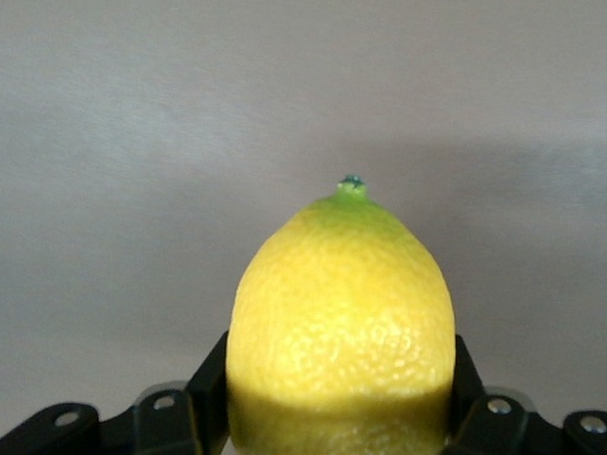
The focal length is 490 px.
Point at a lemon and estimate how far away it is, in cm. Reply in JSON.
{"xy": [340, 344], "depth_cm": 11.7}
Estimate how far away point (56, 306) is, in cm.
24.8
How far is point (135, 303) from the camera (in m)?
0.251
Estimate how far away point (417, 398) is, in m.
0.120
